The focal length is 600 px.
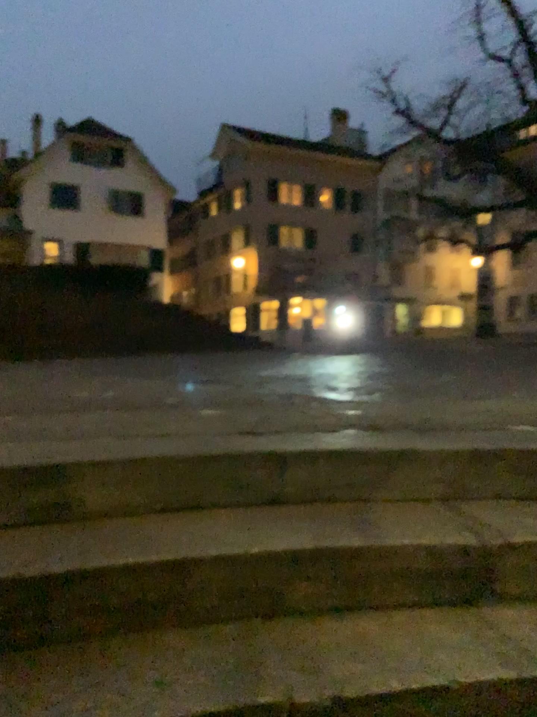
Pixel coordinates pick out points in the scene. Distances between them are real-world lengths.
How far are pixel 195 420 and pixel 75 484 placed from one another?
29.0 inches

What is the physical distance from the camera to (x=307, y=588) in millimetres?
1414

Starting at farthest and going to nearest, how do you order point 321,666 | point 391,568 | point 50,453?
point 50,453 > point 391,568 > point 321,666

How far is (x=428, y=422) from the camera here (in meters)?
2.21

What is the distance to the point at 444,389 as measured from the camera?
3.41 m

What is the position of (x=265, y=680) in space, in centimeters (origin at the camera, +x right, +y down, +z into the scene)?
(0, 61, 111)

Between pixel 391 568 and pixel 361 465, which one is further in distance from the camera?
pixel 361 465

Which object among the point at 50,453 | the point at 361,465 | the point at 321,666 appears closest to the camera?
the point at 321,666

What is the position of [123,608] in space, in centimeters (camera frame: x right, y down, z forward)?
(-31, 55, 129)

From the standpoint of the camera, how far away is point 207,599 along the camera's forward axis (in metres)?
1.35

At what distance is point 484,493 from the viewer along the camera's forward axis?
178 centimetres

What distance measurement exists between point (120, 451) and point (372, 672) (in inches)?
34.4

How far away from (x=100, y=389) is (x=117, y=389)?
0.33ft

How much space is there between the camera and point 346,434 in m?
1.88

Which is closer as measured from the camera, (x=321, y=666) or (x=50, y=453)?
(x=321, y=666)

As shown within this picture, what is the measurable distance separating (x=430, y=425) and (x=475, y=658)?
3.31 ft

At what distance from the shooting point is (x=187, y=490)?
5.49 ft

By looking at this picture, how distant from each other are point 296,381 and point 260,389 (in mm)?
484

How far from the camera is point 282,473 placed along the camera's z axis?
177 cm

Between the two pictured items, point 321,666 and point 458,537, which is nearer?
point 321,666

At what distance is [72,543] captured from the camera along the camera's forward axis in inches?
53.8

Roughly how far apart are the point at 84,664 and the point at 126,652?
0.27ft

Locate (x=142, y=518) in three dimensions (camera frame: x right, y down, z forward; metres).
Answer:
(-0.32, 0.43, 1.55)
